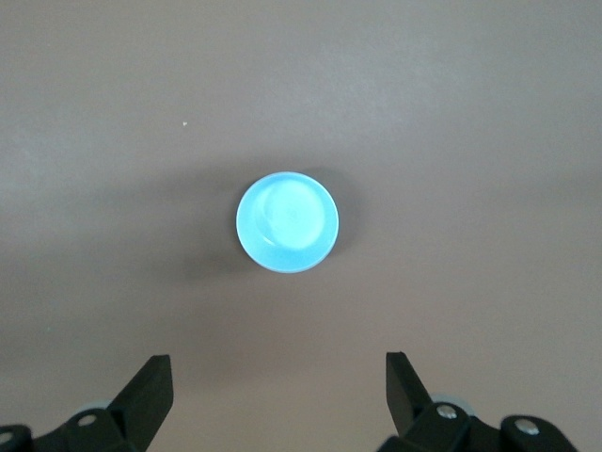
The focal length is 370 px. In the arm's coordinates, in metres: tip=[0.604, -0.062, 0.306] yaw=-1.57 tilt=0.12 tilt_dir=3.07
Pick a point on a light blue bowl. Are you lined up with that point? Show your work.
Light blue bowl: at (287, 222)
Going straight down, the gripper lands at: (294, 217)
Gap right in the picture: about -0.009 m
Gap up in the picture: about -0.007 m
Picture right, in the arm's axes = (cos(yaw), sin(yaw)) = (cos(-1.57), sin(-1.57)) = (0.001, -1.000)
Picture up, in the arm's axes = (-sin(yaw), cos(yaw)) = (1.000, 0.001)
Move = gap right * picture right + gap up * picture up = -0.009 * (0.001, -1.000) + (-0.007) * (1.000, 0.001) = (-0.007, 0.009) m
New position = tip + move = (0.604, -0.062) + (-0.007, 0.009) = (0.597, -0.053) m
Length of the move = sqrt((-0.007)^2 + 0.009^2) = 0.011 m
Lined up (within 0.02 m)? 0.011 < 0.02, so yes
